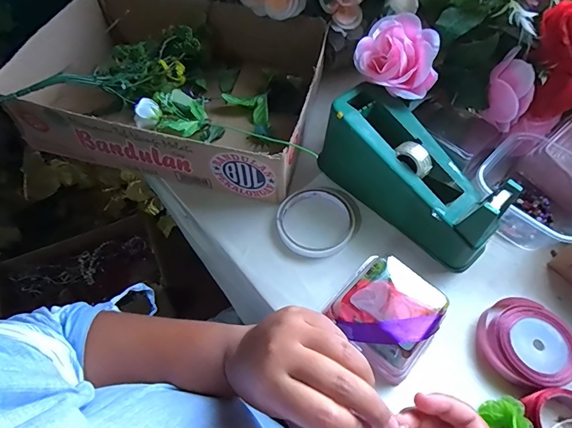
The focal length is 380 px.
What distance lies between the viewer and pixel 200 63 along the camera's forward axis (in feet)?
1.84

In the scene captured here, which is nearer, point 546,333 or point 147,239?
point 546,333

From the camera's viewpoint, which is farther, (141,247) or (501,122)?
(141,247)

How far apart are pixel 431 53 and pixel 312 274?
0.853 feet

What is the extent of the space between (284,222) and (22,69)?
15.56 inches

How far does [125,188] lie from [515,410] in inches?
37.35

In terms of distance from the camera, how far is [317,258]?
0.42 meters

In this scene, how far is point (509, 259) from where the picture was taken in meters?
0.41

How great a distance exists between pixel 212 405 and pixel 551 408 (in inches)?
11.45

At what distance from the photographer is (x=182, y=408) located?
0.898 ft

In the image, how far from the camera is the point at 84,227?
3.349 ft

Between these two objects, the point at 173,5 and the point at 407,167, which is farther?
the point at 173,5

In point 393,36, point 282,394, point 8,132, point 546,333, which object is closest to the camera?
point 282,394

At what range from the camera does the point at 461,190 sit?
15.11 inches

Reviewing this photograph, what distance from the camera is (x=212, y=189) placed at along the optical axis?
469 millimetres

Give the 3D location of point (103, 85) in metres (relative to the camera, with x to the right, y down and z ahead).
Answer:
(-0.222, -0.156, 0.459)

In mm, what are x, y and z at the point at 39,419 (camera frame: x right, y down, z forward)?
(-132, 110, 201)

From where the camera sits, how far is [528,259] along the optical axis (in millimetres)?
412

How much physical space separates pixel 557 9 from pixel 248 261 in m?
0.40

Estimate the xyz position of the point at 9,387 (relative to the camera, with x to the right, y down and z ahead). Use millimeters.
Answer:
(-167, 105, 228)

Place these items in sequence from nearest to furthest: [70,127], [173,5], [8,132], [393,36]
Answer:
[393,36] < [70,127] < [173,5] < [8,132]

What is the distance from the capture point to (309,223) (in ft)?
1.44

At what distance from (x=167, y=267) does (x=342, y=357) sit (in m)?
0.84
